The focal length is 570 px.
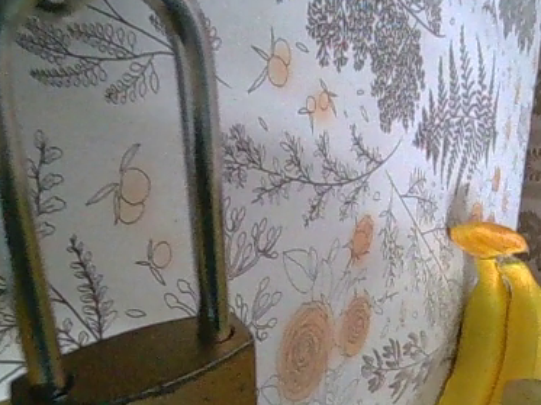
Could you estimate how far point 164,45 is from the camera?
0.454 ft

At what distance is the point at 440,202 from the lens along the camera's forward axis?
1.049 feet

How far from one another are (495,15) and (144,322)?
0.329 meters

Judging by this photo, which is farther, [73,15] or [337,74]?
[337,74]

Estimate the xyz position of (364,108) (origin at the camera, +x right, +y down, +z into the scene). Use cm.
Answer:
(3.8, -3.8, 23.1)

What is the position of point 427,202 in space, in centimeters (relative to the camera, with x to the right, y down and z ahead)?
(8.4, 0.0, 30.4)

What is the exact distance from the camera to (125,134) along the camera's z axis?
0.132 metres

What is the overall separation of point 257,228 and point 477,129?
24.0cm

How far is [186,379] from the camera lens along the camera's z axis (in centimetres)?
7.1

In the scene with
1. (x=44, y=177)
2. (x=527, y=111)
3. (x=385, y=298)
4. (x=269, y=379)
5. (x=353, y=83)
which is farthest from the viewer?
(x=527, y=111)

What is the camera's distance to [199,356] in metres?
0.074

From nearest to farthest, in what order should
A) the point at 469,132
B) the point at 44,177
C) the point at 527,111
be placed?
the point at 44,177, the point at 469,132, the point at 527,111

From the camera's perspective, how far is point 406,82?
0.263 m

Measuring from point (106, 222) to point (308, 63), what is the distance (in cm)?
9.5

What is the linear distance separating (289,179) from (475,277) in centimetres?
24.8

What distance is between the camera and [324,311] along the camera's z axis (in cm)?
22.2

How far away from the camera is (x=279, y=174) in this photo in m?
0.185

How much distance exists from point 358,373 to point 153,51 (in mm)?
178

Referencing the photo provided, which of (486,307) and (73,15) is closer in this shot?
(73,15)

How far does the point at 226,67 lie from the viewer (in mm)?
158

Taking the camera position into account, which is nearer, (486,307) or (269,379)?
(269,379)

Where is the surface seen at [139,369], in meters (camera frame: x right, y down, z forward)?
(-0.017, 0.021, 0.072)

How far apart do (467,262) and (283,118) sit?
0.793ft
